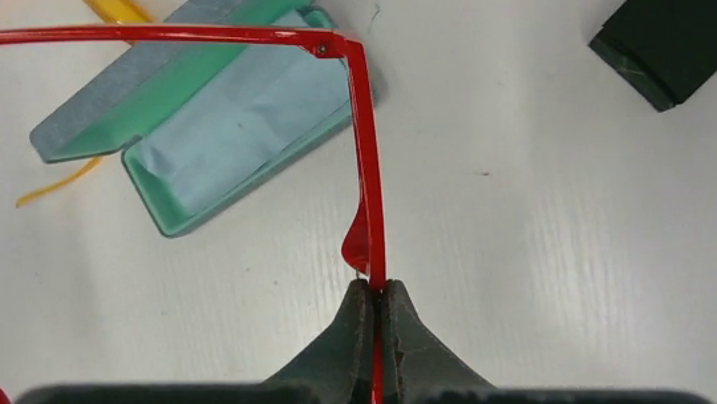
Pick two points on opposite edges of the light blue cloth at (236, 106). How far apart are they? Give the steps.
Real size ≈ 5.8 cm
Opposite edges: (215, 78), (275, 157)
Apparent size = √((275 − 215)² + (157 − 78)²) = 99 px
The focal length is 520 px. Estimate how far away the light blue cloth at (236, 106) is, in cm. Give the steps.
Distance from the camera = focal length × real size ÷ apparent size = 520 × 5.8 ÷ 99 = 30.5 cm
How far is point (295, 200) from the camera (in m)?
0.320
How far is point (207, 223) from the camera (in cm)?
33.4
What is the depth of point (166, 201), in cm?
33.0
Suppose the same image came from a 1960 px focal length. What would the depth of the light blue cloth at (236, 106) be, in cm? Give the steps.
Distance from the camera = focal length × real size ÷ apparent size = 1960 × 5.8 ÷ 99 = 114.8 cm
